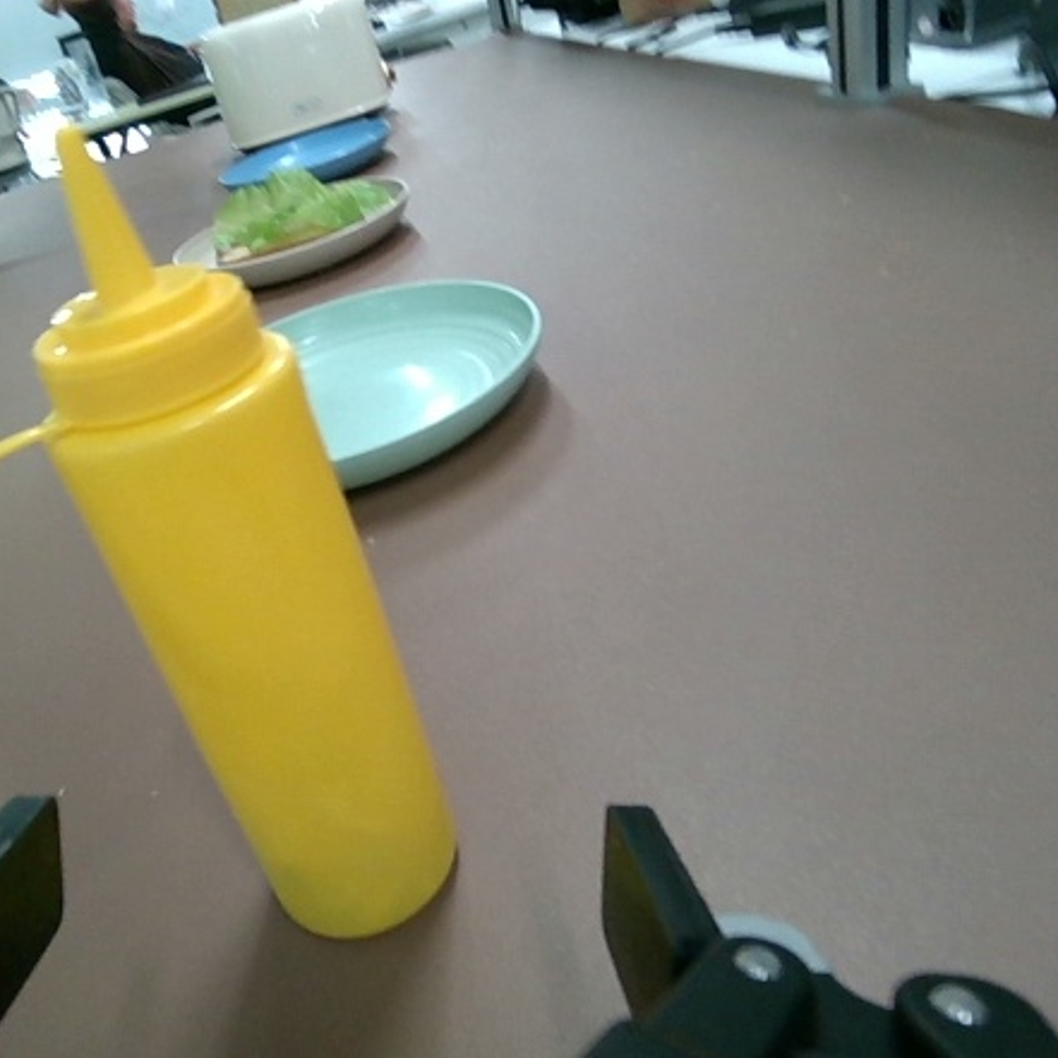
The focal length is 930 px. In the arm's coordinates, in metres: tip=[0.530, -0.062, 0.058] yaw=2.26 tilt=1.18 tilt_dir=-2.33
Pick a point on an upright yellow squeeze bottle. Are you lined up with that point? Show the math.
Upright yellow squeeze bottle: pixel (241, 603)
Going straight down, the gripper lands at: (431, 1011)
Gap right in the image ≈ -0.008 m
Gap up in the image ≈ 0.019 m
Image right, in the arm's axes = (cos(yaw), sin(yaw)) = (cos(2.26), sin(2.26)) = (-0.636, 0.772)
Image up, in the arm's axes = (-sin(yaw), cos(yaw)) = (-0.772, -0.636)
Move = gap right × image right + gap up × image up = -0.008 × (-0.636, 0.772) + 0.019 × (-0.772, -0.636) = (-0.010, -0.018) m
New position = tip + move = (0.530, -0.062) + (-0.010, -0.018) = (0.520, -0.080) m
Length of the move = √((-0.010)² + (-0.018)²) = 0.021 m
Lined up (within 0.02 m)? 0.021 ≥ 0.02, so no
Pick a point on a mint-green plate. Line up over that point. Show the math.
Mint-green plate: pixel (411, 377)
Going straight down, the gripper lands at: (431, 1011)
Gap right in the image ≈ 0.003 m
Gap up in the image ≈ 0.317 m
Image right, in the arm's axes = (cos(yaw), sin(yaw)) = (cos(2.26), sin(2.26)) = (-0.636, 0.772)
Image up, in the arm's axes = (-sin(yaw), cos(yaw)) = (-0.772, -0.636)
Move = gap right × image right + gap up × image up = 0.003 × (-0.636, 0.772) + 0.317 × (-0.772, -0.636) = (-0.247, -0.199) m
New position = tip + move = (0.530, -0.062) + (-0.247, -0.199) = (0.283, -0.261) m
Length of the move = √((-0.247)² + (-0.199)²) = 0.317 m
Already lined up (within 0.02 m)? 0.317 ≥ 0.02, so no
